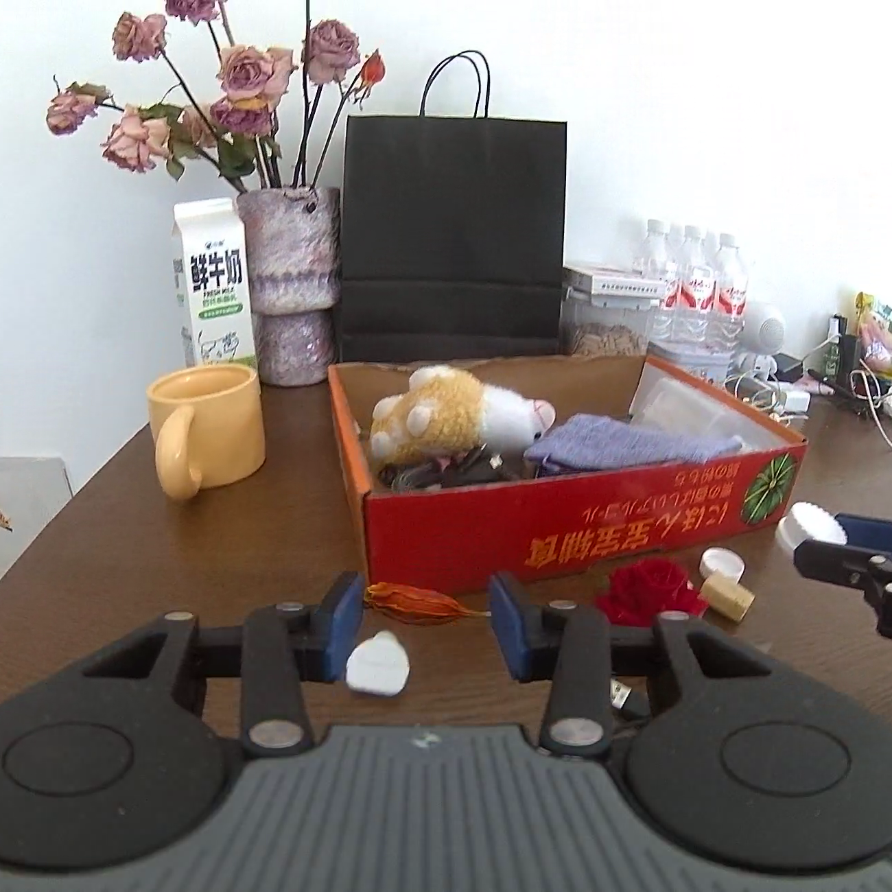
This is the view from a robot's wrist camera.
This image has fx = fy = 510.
1. Does a rightward nudge carry the yellow mug toward the centre or away from the centre of the image?
toward the centre
2. Scanning the image left to right, which of the yellow mug or the yellow-and-white plush toy would the arm reach last?
the yellow-and-white plush toy
